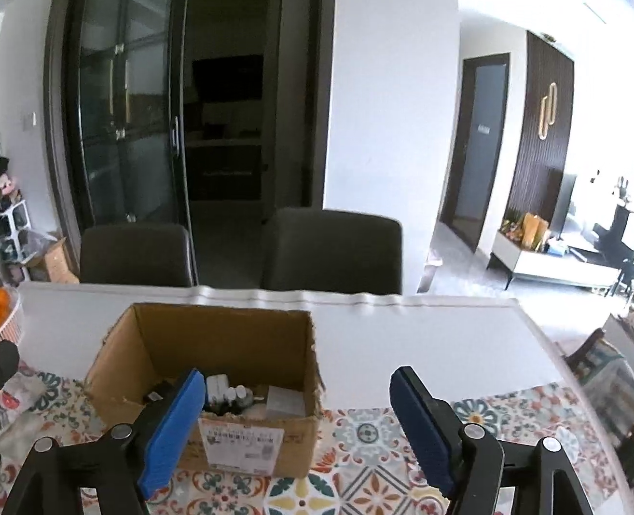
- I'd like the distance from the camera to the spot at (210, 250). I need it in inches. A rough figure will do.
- That's 91 inches.
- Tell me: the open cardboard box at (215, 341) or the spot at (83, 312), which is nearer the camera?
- It looks like the open cardboard box at (215, 341) is nearer.
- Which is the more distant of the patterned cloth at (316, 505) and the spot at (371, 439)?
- The spot at (371, 439) is further.
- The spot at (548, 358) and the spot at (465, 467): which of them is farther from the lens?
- Looks like the spot at (548, 358).
